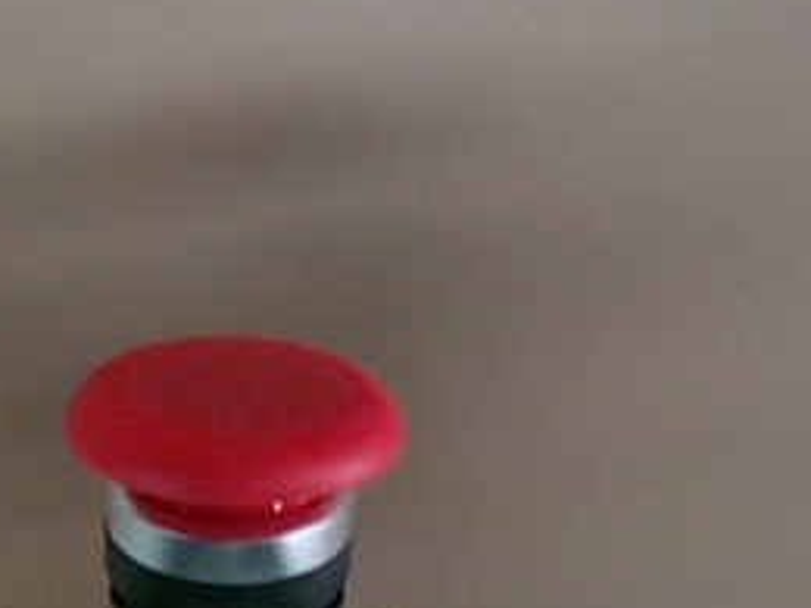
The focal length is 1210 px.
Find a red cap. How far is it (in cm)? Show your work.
Pixel: (232, 438)
Endpoints: (70, 438), (400, 438)
Apparent size = 400 - 70 = 330 px
Actual size ≈ 3.7 cm
Distance = focal length · actual size / apparent size = 1210 · 3.7 / 330 = 13.6 cm
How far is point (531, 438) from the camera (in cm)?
43.0
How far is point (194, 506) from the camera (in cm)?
13.1
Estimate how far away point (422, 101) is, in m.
0.401
